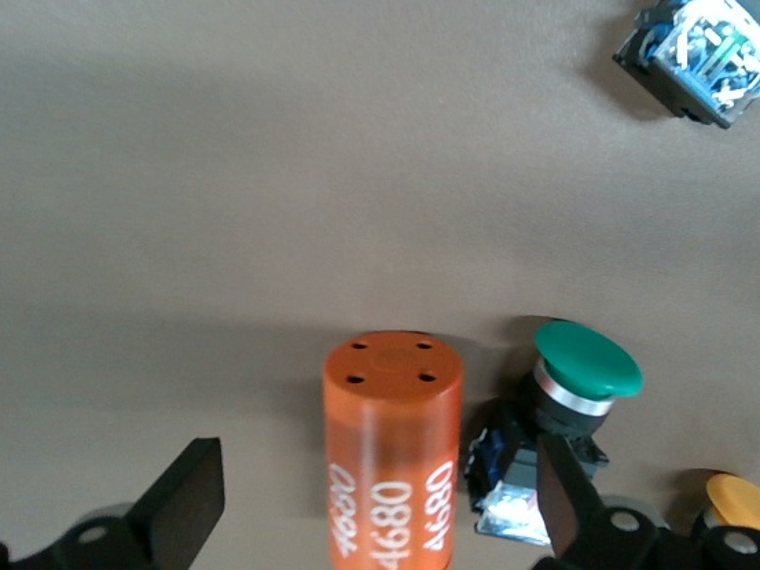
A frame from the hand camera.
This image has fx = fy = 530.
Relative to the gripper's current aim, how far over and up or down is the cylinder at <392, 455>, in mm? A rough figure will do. 3 mm right and 2 mm down
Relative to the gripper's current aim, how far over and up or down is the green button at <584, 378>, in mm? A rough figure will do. 65 mm right and 19 mm up
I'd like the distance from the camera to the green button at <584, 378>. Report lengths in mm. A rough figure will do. 172 mm
